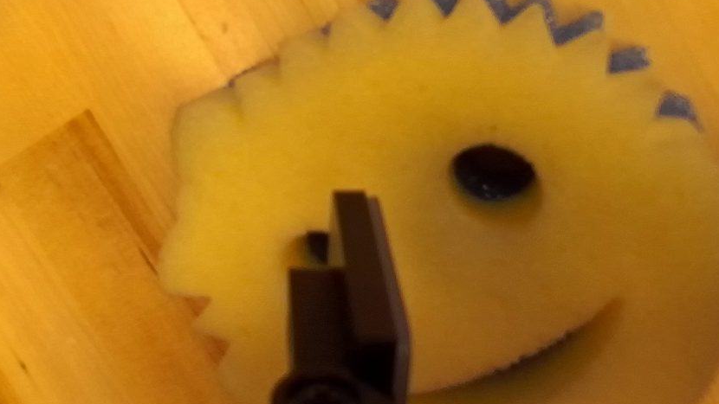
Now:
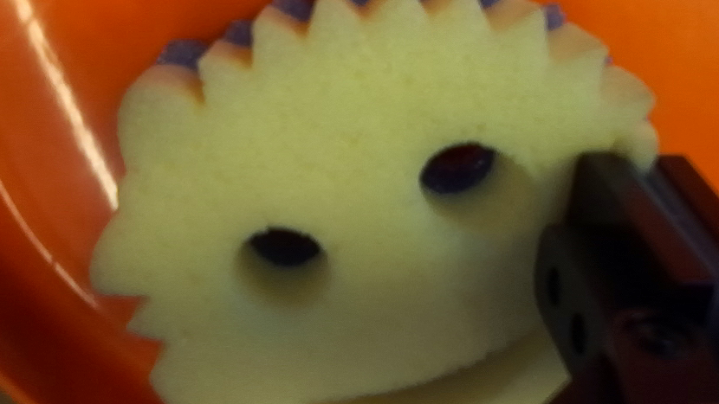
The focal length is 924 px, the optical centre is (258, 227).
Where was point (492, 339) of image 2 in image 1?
moved
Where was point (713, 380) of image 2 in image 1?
on the gripper
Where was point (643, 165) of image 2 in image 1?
on the gripper
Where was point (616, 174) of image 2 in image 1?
on the gripper
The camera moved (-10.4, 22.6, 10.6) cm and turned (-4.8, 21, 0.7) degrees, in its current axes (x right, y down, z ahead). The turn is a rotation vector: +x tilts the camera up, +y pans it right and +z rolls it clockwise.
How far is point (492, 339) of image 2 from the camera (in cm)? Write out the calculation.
Same point in image 1: it moved, so can't triangulate
Depth by eye ≈ 16.6 cm
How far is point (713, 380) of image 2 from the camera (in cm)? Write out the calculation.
Same point in image 1: it moves with the camera, so can't triangulate
Depth by eye ≈ 10.4 cm
